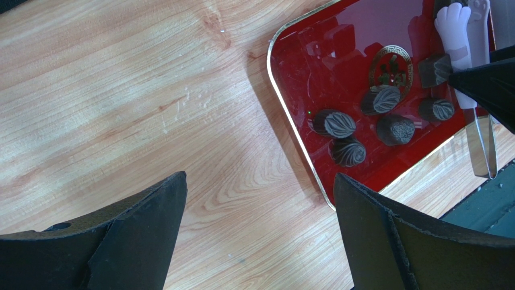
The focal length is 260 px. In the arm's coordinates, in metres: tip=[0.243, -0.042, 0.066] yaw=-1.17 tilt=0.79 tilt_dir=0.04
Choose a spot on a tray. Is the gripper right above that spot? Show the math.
Tray: at (289, 114)
Going straight down, the gripper lands at: (234, 160)
Error right in the picture ~ 0.039 m
Error up in the picture ~ 0.037 m
Picture right, in the arm's axes = (cos(yaw), sin(yaw)) = (cos(-1.17), sin(-1.17)) = (0.390, -0.921)
Picture up, in the arm's axes = (-sin(yaw), cos(yaw)) = (0.921, 0.390)
Move = error right * picture right + error up * picture up = 0.039 * (0.390, -0.921) + 0.037 * (0.921, 0.390) = (0.049, -0.021) m
Goal = tip + move = (0.243, -0.042) + (0.049, -0.021) = (0.292, -0.063) m
Distance to move = sqrt(0.049**2 + (-0.021)**2) = 0.053 m
Lined up (within 0.02 m)? 0.053 >= 0.02, so no
